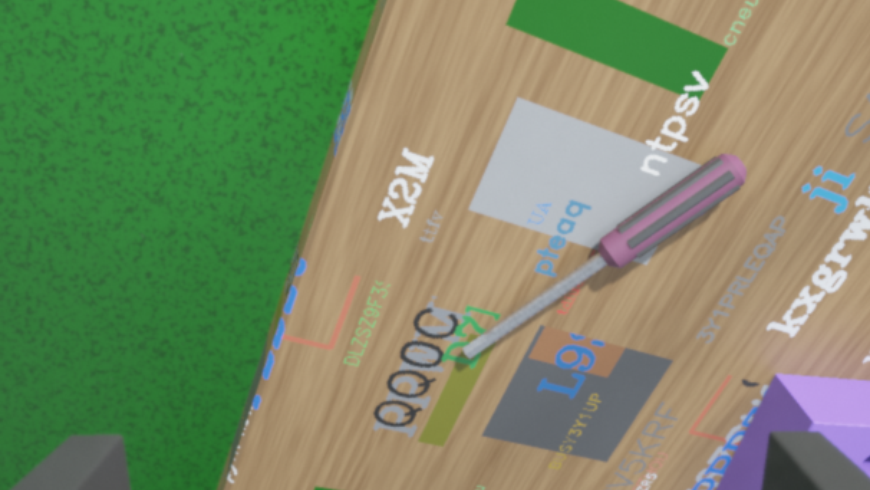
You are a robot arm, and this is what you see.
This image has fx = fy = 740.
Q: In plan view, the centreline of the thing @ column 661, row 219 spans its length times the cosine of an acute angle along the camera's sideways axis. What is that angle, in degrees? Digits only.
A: 38
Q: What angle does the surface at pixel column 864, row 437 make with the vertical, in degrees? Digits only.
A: 90
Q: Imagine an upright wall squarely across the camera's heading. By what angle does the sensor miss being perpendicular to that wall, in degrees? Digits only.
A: 29
